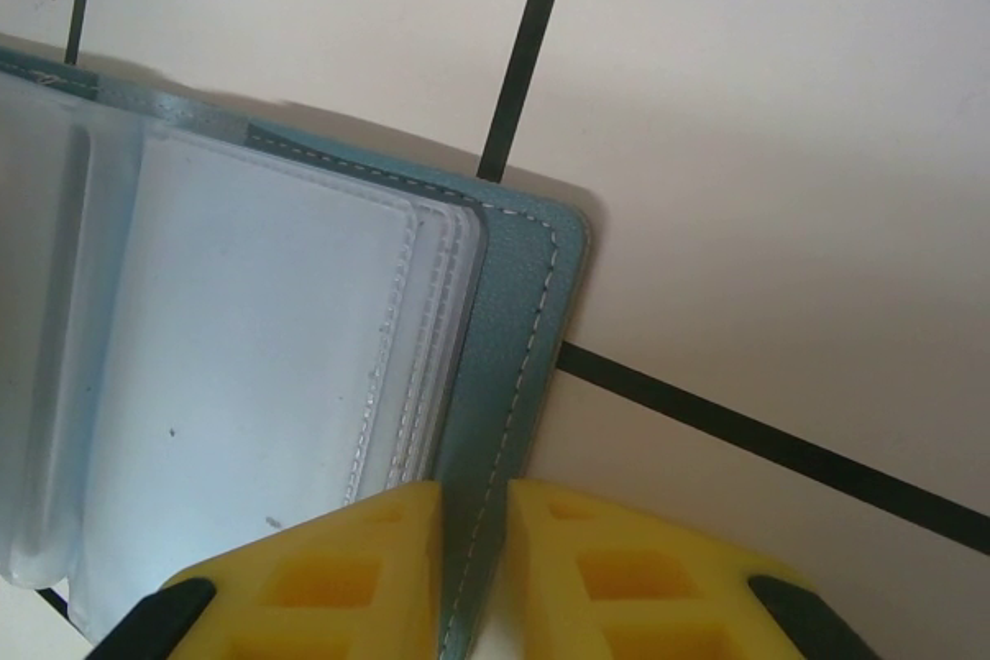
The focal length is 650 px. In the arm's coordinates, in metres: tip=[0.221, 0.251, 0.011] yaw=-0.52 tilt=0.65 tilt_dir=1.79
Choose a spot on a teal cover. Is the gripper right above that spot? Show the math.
Teal cover: at (514, 348)
Where the gripper would land: (478, 512)
Error right in the picture ≈ 0.008 m
Error up in the picture ≈ 0.025 m
Picture right, in the arm's axes = (cos(yaw), sin(yaw)) = (cos(-0.52), sin(-0.52)) = (0.868, -0.497)
Picture up, in the arm's axes = (-sin(yaw), cos(yaw)) = (0.497, 0.868)
Move = error right × picture right + error up × picture up = 0.008 × (0.868, -0.497) + 0.025 × (0.497, 0.868) = (0.019, 0.018) m
New position = tip + move = (0.221, 0.251) + (0.019, 0.018) = (0.240, 0.269) m
Length of the move = √(0.019² + 0.018²) = 0.026 m
Lined up (within 0.02 m)? 0.026 ≥ 0.02, so no
